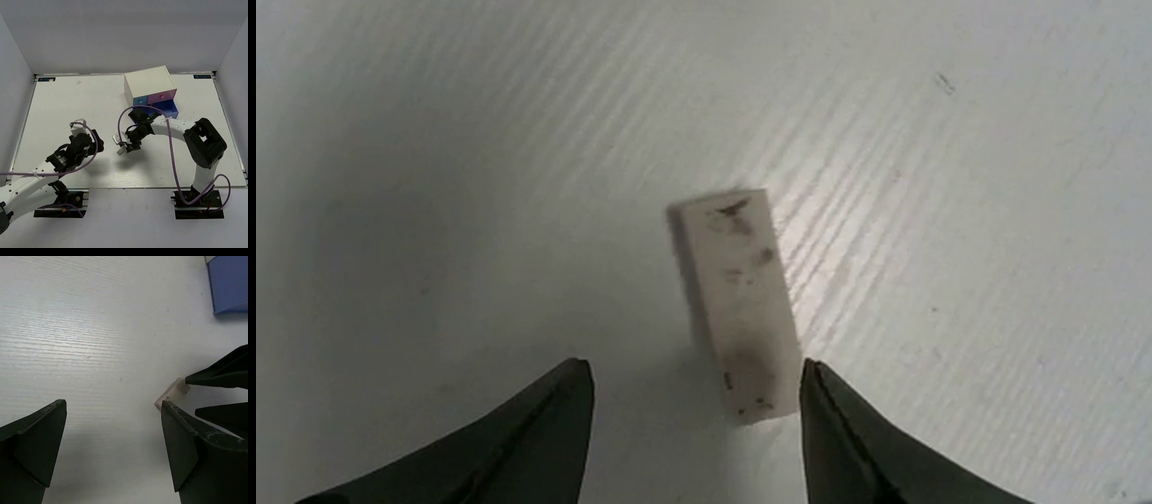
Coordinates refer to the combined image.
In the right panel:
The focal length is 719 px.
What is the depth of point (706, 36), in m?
0.171
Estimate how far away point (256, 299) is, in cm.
16.1
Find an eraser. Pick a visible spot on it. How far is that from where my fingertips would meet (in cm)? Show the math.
Where the fingertips would meet: at (694, 376), depth ≈ 14.9 cm
Eraser: at (737, 308), depth ≈ 16.7 cm
Forward = object depth − fingertip depth = 16.7 − 14.9 = 1.8 cm
Right of the fingertips ≈ 0.9 cm
Down from the fingertips ≈ -1.4 cm
Distance = √(forward² + right² + down²) = √(1.8² + 0.9² + (-1.4)²) = 2.5 cm
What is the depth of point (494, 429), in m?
0.103
